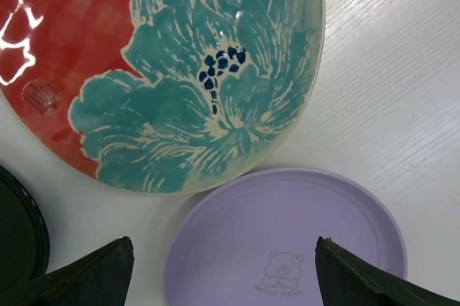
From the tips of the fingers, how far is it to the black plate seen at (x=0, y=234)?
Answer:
I'd put it at 22.3 centimetres.
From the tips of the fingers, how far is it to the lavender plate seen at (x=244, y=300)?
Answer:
I'd put it at 17.9 centimetres.
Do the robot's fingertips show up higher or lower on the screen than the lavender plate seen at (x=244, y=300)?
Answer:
The robot's fingertips are higher in the frame.
